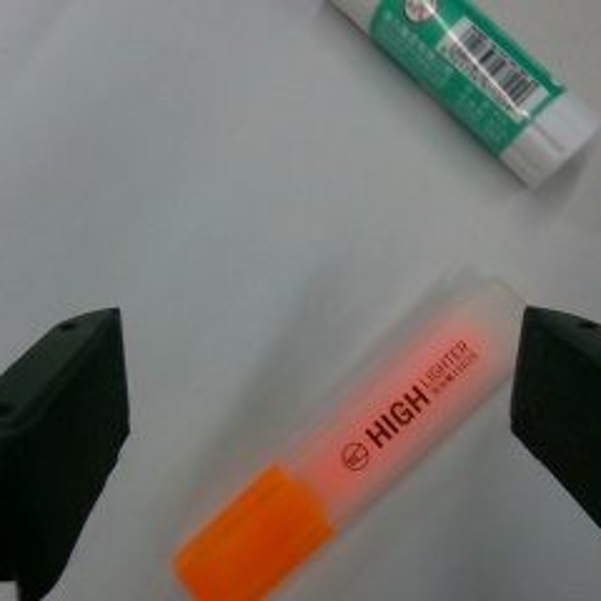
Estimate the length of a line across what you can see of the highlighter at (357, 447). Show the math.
Physical span ≈ 2.3 cm
Opposite edges: (328, 416), (389, 482)
Span in pixels = √((389 − 328)² + (482 − 416)²) = 90 px
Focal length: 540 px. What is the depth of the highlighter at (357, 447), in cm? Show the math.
Distance = focal length × physical span ÷ span in pixels = 540 × 2.3 ÷ 90 = 13.8 cm
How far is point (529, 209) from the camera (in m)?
0.166
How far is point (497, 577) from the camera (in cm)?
14.8
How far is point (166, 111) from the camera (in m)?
0.178
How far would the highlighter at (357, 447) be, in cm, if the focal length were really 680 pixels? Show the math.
Distance = focal length × physical span ÷ span in pixels = 680 × 2.3 ÷ 90 = 17.4 cm
